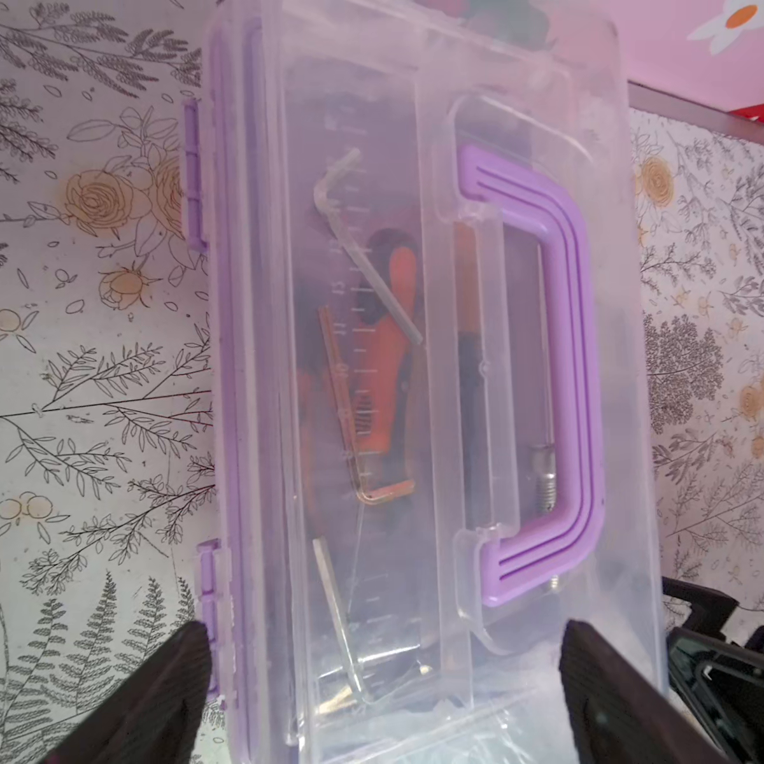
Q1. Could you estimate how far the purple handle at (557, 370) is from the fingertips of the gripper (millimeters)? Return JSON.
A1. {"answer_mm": 96}

